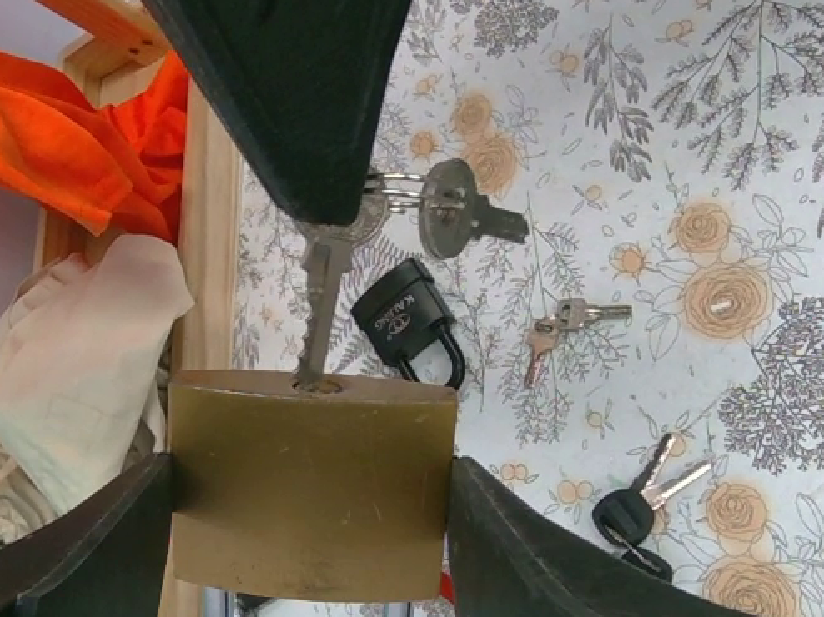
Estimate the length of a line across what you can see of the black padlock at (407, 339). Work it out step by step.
Real span: about 5.2 cm
Edges: (381, 356), (449, 312)
Apparent span = sqrt((449 - 381)^2 + (356 - 312)^2) = 81 px
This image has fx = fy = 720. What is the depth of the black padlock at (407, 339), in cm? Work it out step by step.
Distance = focal length * real span / apparent span = 720 * 5.2 / 81 = 46.2 cm
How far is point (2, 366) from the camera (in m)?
0.568
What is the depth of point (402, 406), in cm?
13.5
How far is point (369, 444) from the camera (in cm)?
13.6
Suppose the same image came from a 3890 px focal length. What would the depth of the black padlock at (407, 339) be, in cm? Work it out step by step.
Distance = focal length * real span / apparent span = 3890 * 5.2 / 81 = 249.7 cm
